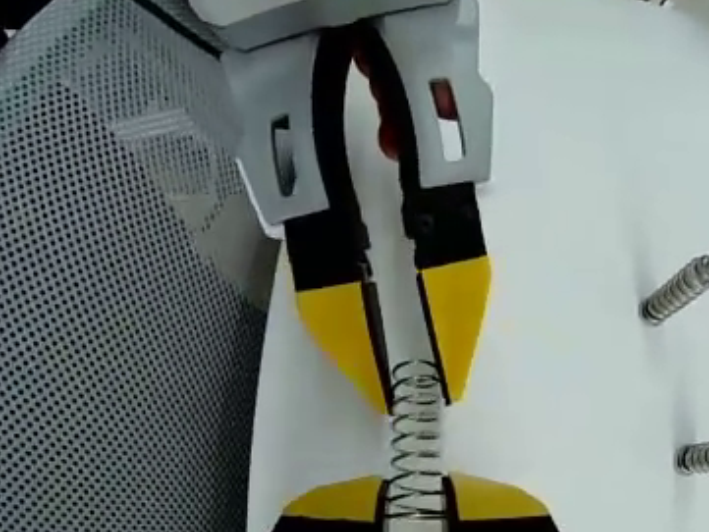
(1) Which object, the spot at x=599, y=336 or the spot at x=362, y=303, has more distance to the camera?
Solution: The spot at x=599, y=336
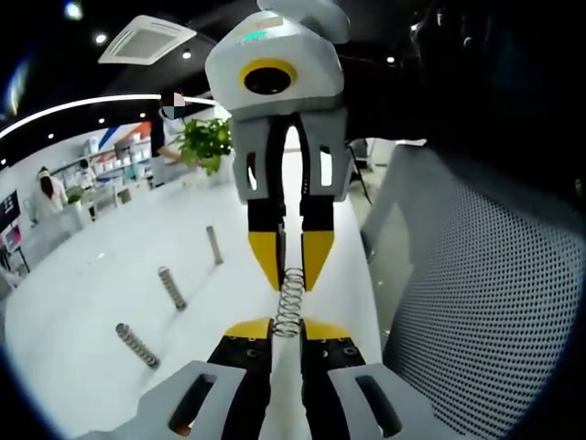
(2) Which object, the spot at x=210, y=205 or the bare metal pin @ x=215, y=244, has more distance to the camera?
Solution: The spot at x=210, y=205
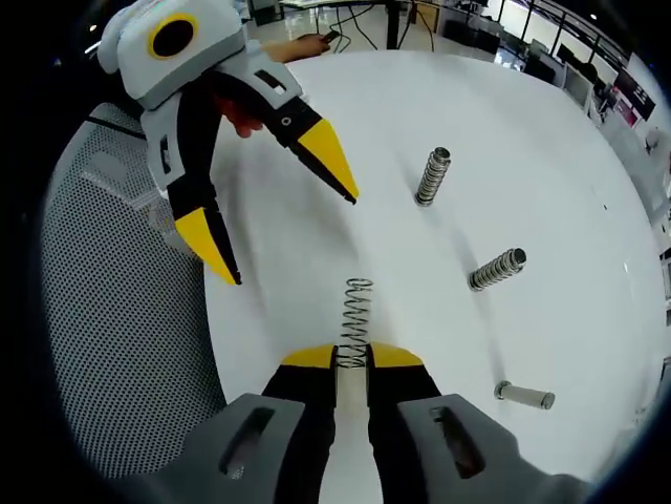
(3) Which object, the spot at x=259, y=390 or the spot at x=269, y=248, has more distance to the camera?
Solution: The spot at x=269, y=248
